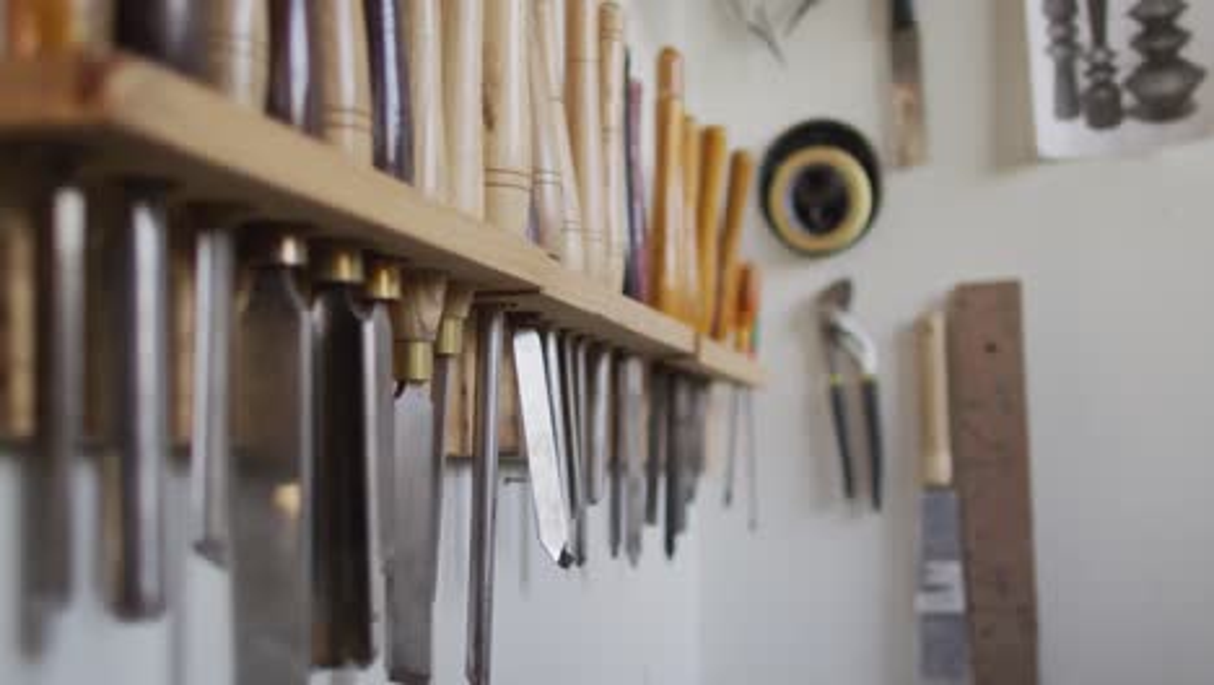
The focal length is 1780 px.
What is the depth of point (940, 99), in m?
1.858
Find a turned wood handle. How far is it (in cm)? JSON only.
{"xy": [667, 188], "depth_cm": 151.3}
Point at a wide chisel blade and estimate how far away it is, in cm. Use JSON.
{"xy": [540, 444], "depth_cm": 119.1}
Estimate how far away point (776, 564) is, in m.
1.863
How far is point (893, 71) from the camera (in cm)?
187.1
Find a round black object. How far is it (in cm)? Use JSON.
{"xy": [821, 188], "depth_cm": 188.0}
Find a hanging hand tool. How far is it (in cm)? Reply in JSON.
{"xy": [865, 359], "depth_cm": 183.7}
